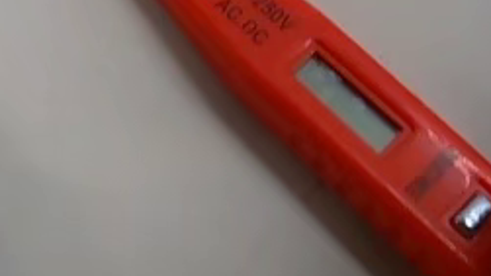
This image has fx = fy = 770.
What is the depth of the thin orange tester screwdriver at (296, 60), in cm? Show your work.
Actual span ≈ 1.8 cm
Endpoints: (251, 108), (331, 24)
Apparent span = √((331 - 251)² + (108 - 24)²) = 116 px
Depth = focal length × actual span / apparent span = 770 × 1.8 / 116 = 11.9 cm
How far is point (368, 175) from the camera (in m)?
0.11
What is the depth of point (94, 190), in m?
0.11
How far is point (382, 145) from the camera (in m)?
0.11
